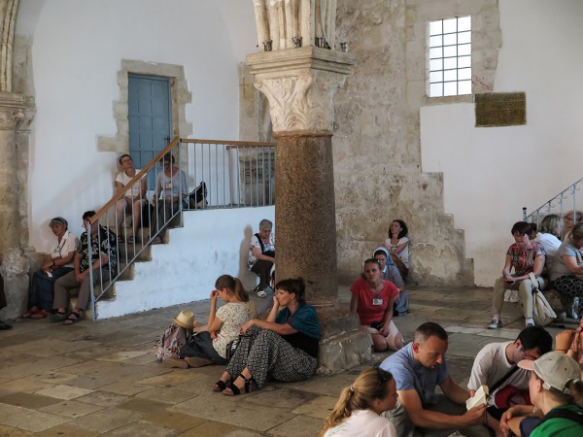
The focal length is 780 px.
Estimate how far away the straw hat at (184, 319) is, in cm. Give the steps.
Edges: (173, 319), (194, 319)
Real span ~ 16.5 cm
Apparent span = 194 - 173 = 21 px
Distance from the camera = focal length * real span / apparent span = 780 * 16.5 / 21 = 612.9 cm
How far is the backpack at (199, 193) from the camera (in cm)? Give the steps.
Edges: (201, 181), (201, 209)
Real span ~ 34.0 cm
Apparent span = 209 - 181 = 28 px
Distance from the camera = focal length * real span / apparent span = 780 * 34.0 / 28 = 947.1 cm
